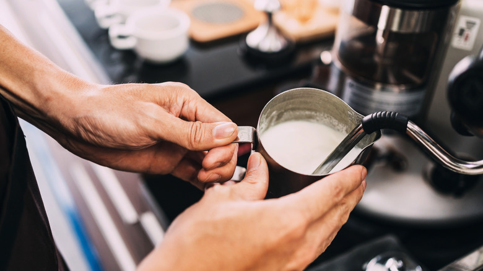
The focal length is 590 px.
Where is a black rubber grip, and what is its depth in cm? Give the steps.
Pixel: (385, 122)
Edges: (362, 122), (409, 120)
Apparent size = √((409 - 362)² + (122 - 120)²) = 47 px
Actual size ≈ 3.4 cm
Distance = focal length · actual size / apparent size = 590 · 3.4 / 47 = 42.7 cm
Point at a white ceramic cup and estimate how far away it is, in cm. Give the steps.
Pixel: (153, 34)
Edges: (109, 35), (187, 33)
Apparent size = √((187 - 109)² + (35 - 33)²) = 78 px
Actual size ≈ 11.2 cm
Distance = focal length · actual size / apparent size = 590 · 11.2 / 78 = 84.7 cm
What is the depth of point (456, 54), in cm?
61.0
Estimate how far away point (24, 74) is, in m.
0.54
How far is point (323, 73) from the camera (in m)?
0.72
